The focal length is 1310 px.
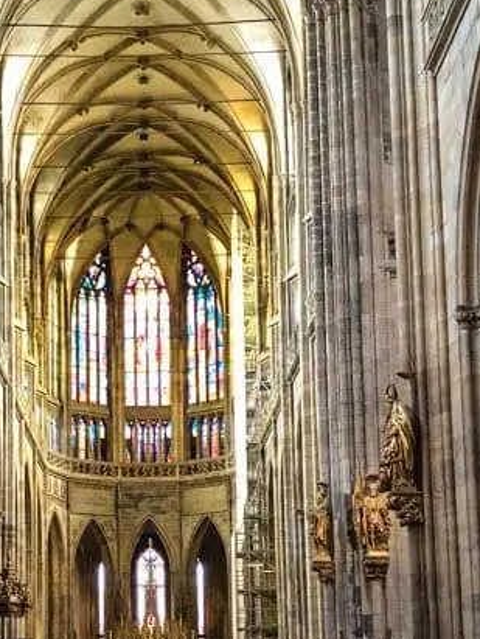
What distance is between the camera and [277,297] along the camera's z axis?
4207cm

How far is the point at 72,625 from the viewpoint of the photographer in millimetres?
52655

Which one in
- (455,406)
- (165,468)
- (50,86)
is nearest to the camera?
(455,406)

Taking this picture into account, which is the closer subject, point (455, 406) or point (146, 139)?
point (455, 406)

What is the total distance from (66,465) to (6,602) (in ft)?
66.8

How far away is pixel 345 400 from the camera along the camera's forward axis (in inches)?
1067

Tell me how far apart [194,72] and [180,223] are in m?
13.9

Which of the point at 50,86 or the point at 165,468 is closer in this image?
the point at 50,86

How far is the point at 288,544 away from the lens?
36.1 meters

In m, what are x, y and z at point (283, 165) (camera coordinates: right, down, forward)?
(1.25, -4.50, 39.68)

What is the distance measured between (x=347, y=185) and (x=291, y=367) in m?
10.0

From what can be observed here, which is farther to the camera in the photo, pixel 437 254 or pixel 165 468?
pixel 165 468

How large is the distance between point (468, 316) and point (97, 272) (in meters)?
41.5

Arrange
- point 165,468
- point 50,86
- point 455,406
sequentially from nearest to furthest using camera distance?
point 455,406 → point 50,86 → point 165,468

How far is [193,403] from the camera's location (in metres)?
56.3

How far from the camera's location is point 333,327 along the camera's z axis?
28.3 m

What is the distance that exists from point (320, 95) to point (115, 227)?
88.5ft

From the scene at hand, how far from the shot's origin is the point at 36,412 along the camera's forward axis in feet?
161

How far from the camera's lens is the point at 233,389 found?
5191 cm

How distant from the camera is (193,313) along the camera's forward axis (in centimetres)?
5715

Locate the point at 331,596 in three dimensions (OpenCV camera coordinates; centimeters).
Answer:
(201, 604, 2843)

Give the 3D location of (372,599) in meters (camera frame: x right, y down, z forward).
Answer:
(2.46, 5.19, 24.22)

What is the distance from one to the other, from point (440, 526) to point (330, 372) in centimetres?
1141
